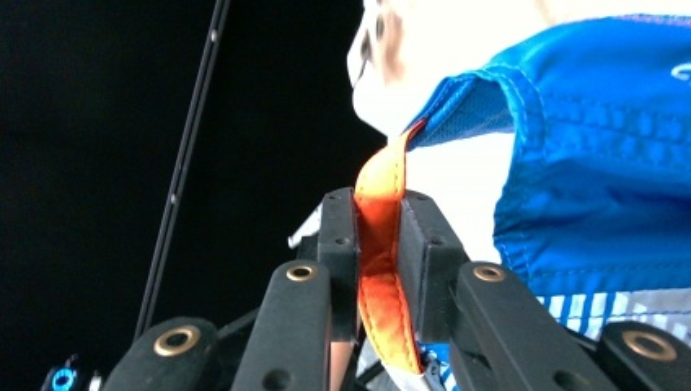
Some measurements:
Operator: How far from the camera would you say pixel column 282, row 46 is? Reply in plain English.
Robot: Pixel column 282, row 46 appears at a camera distance of 47.0 inches.
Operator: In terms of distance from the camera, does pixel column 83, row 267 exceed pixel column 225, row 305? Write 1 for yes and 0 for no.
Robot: 0
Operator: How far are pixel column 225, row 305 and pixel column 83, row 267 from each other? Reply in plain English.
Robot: Going straight from pixel column 225, row 305 to pixel column 83, row 267 covers 17.4 inches.
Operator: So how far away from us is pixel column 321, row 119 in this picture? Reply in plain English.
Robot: Looking through the camera, pixel column 321, row 119 is about 50.2 inches away.
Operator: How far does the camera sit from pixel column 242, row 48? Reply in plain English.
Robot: Pixel column 242, row 48 sits 44.9 inches from the camera.
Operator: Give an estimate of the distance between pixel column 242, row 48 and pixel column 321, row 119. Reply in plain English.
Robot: The distance from pixel column 242, row 48 to pixel column 321, row 119 is 13.8 inches.
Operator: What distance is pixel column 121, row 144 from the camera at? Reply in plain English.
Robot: Along the camera's viewing axis, pixel column 121, row 144 is 41.4 inches out.
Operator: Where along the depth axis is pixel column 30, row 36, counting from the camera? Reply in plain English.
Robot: The camera is separated from pixel column 30, row 36 by 37.4 inches.
